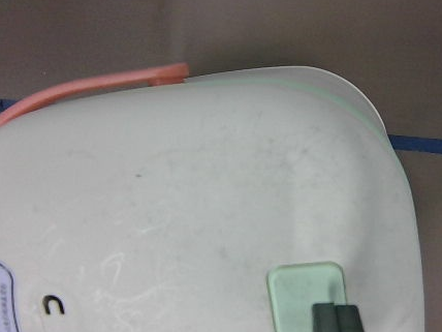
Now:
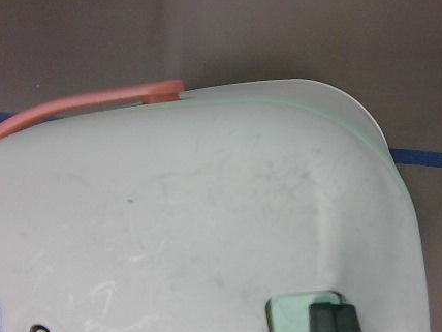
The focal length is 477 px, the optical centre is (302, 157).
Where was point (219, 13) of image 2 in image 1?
[221, 2]
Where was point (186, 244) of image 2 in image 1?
[191, 217]
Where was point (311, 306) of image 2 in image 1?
moved
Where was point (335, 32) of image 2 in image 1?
[335, 20]
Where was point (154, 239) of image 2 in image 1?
[161, 212]
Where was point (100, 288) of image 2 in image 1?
[110, 259]
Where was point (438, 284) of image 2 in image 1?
[435, 268]
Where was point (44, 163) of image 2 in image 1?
[56, 141]
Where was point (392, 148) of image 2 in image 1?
[391, 134]
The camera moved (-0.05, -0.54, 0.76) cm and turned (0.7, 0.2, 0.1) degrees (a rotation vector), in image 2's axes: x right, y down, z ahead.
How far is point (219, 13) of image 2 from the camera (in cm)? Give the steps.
In image 1: (221, 2)
Lens distortion: small
Corrected for the turn = (221, 2) rotated by (-0.7, -0.2, -0.1) degrees = (219, 8)
Shift in y = 8 - 13 = -5 px, too small to triangulate
Depth ~ 31.4 cm
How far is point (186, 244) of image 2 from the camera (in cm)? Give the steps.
In image 1: (191, 217)
Lens distortion: small
Corrected for the turn = (191, 217) rotated by (-0.7, -0.2, -0.1) degrees = (189, 223)
Shift in y = 223 - 244 = -21 px
Pixels from centre = 223 - 157 = 66 px
Depth = (focal length * move down - pixels from centre * move ahead) / shift = (477 * (-0.54) - 66 * 0.76) / (-21) = (-257.58 - 50.16) / (-21) = -307.74 / (-21) = 14.7 cm
